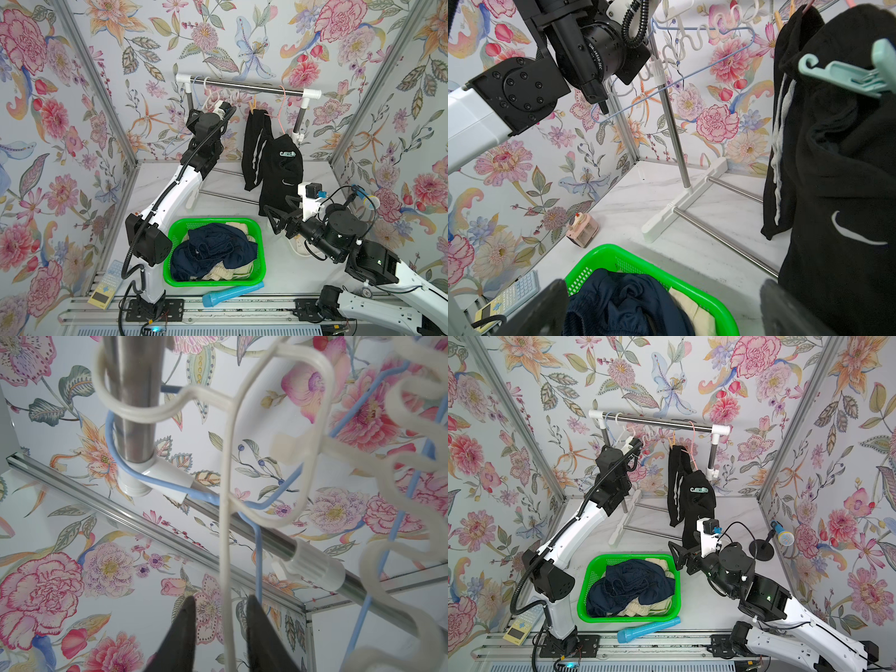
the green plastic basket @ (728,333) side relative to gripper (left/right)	right
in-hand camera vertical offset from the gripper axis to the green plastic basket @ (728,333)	down by 25.0 cm
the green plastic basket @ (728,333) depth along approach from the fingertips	11.6 cm
